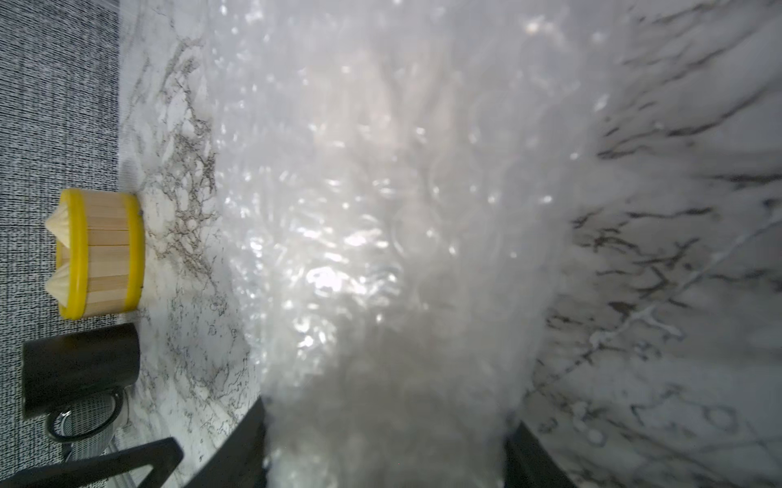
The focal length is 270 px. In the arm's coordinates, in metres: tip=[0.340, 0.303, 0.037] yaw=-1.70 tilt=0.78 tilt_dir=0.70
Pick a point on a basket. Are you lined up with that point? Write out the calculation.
Basket: at (108, 254)
Spot straight below the gripper: (420, 365)
Offset right in the image ≈ -0.414 m
Offset up in the image ≈ 0.035 m
Image right, in the arm's axes = (cos(yaw), sin(yaw)) = (cos(-1.70), sin(-1.70)) = (-0.129, -0.992)
Image up, in the arm's axes = (-sin(yaw), cos(yaw)) = (0.992, -0.129)
Move = offset right * image right + offset up * image up = -0.414 * (-0.129, -0.992) + 0.035 * (0.992, -0.129) = (0.088, 0.406) m
Goal = tip + move = (0.340, 0.303) + (0.088, 0.406) = (0.428, 0.709) m
Length of the move = sqrt(0.088^2 + 0.406^2) = 0.415 m
Lined up (within 0.02 m)? 0.415 >= 0.02, so no
